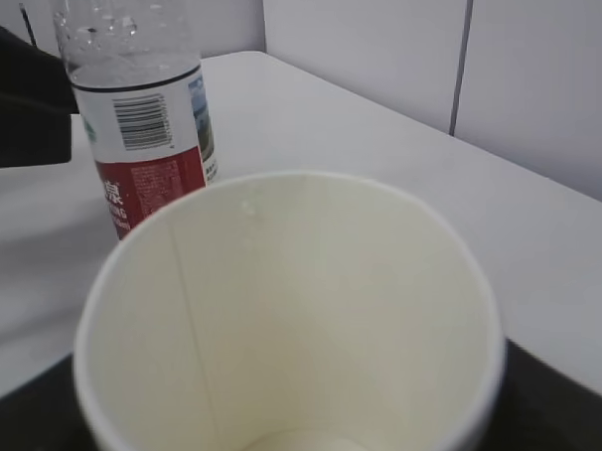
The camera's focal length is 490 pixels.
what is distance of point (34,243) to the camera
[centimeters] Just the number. 35.0
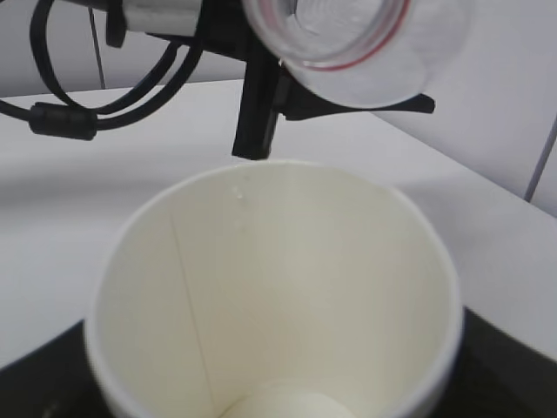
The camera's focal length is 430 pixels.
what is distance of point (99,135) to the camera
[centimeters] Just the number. 49.4
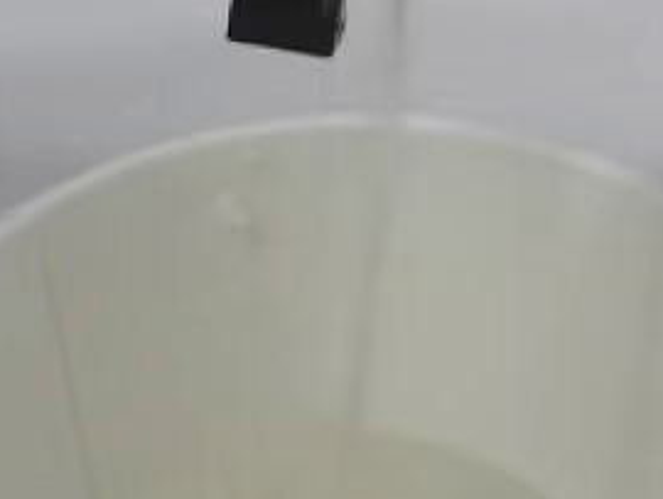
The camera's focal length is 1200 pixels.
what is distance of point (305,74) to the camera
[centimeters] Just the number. 44.1
